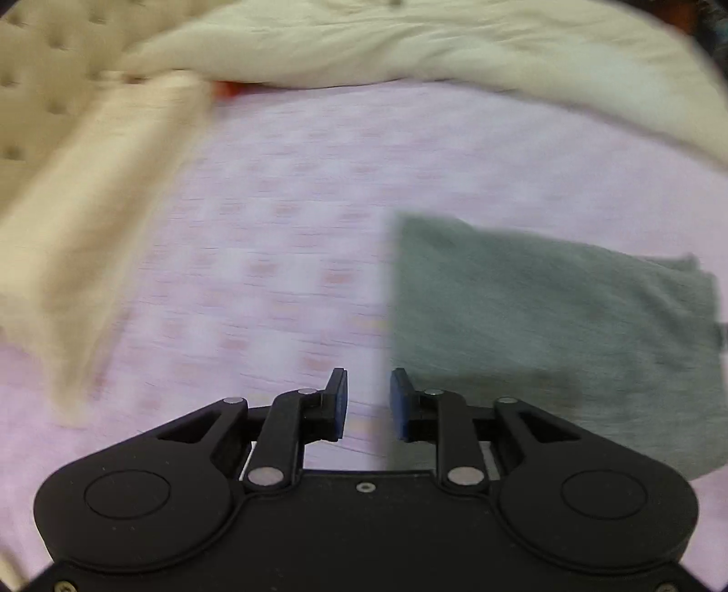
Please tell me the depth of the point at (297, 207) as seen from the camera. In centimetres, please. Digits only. 35.2
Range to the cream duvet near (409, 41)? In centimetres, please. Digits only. 48.8
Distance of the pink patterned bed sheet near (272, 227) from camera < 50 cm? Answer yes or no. Yes.
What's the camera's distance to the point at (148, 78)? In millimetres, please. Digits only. 490
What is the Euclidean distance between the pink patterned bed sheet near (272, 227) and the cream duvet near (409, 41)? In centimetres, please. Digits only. 46.4
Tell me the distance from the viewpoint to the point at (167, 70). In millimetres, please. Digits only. 487
